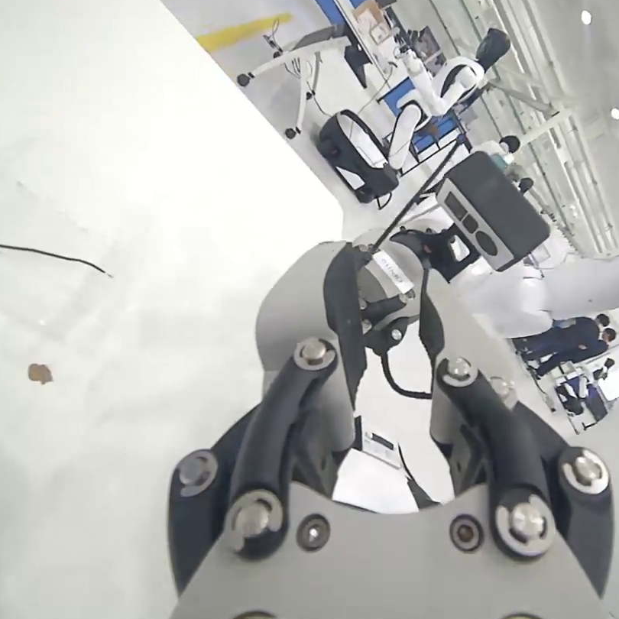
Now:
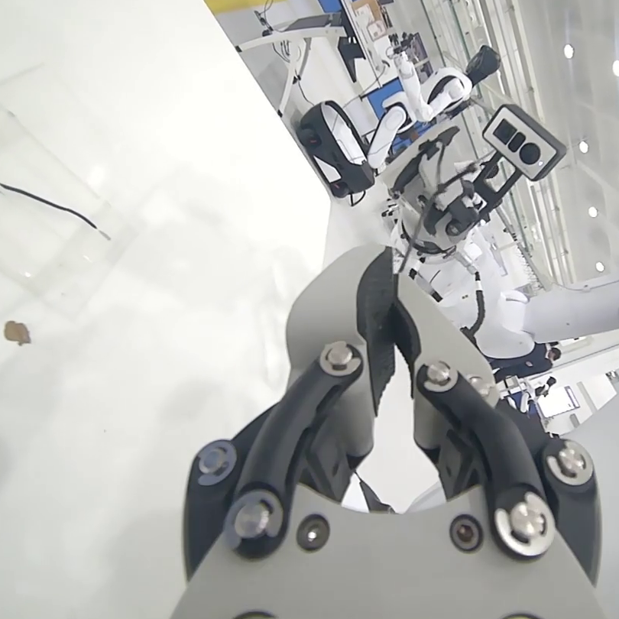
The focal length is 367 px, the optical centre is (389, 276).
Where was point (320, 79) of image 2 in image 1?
[335, 89]
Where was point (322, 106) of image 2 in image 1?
[337, 116]
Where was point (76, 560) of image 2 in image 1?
[102, 566]
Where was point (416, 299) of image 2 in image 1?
moved
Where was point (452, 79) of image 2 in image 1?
[462, 68]
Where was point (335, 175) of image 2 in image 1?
[359, 182]
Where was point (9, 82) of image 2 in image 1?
[16, 155]
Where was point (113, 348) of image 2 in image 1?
[128, 376]
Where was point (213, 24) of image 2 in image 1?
[208, 62]
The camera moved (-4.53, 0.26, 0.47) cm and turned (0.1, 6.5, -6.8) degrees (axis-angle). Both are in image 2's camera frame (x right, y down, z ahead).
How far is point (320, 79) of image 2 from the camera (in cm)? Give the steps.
In image 1: (335, 89)
Lens distortion: small
Corrected for the turn = (335, 89) rotated by (-0.1, -6.5, 6.8) degrees = (315, 78)
Parallax in x = 315 − 320 = -5 px, too small to triangulate
Estimated depth ≈ 368.5 cm
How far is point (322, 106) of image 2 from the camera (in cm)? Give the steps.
In image 1: (337, 116)
Lens distortion: small
Corrected for the turn = (337, 116) rotated by (-0.1, -6.5, 6.8) degrees = (314, 106)
Parallax in x = 314 − 322 = -8 px, too small to triangulate
Estimated depth ≈ 255.0 cm
